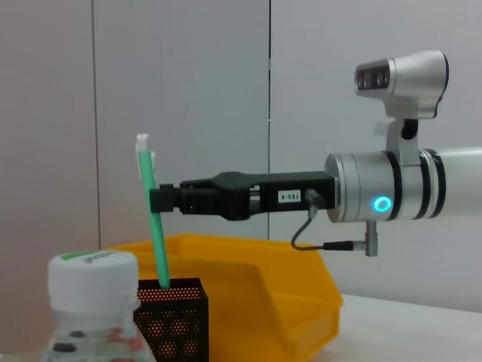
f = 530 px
Grasp planning: width of the bottle cap located at 94,280? I need it in millimeters. Leave out the unit. 31
Which is farther from the spot the photo was taken from, the bottle cap located at 94,280 or the pen holder located at 171,317? pen holder
i need the depth for the yellow bin located at 299,310
I need it in millimeters. Leave out the unit. 589
